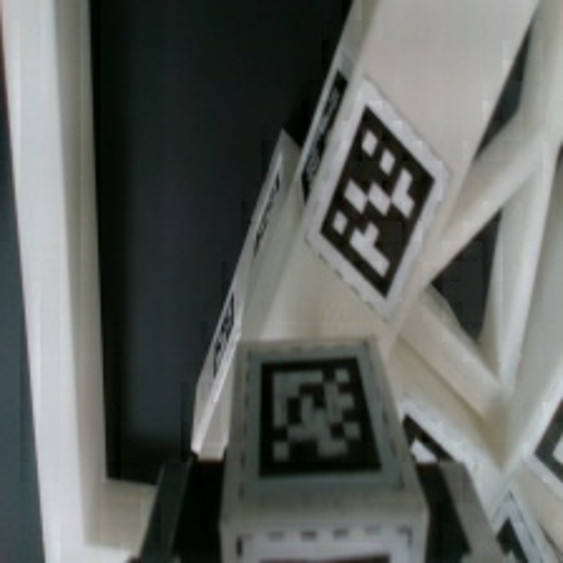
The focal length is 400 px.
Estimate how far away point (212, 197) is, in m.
0.196
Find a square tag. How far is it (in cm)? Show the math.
Pixel: (378, 197)
Edges: (322, 178), (429, 221)
Apparent size = sqrt((429 - 322)^2 + (221 - 178)^2) = 115 px
Physical size ≈ 2.8 cm
Distance from the camera = focal length * physical size / apparent size = 400 * 2.8 / 115 = 9.7 cm
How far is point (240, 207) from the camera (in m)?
0.197
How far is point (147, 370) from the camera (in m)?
0.217
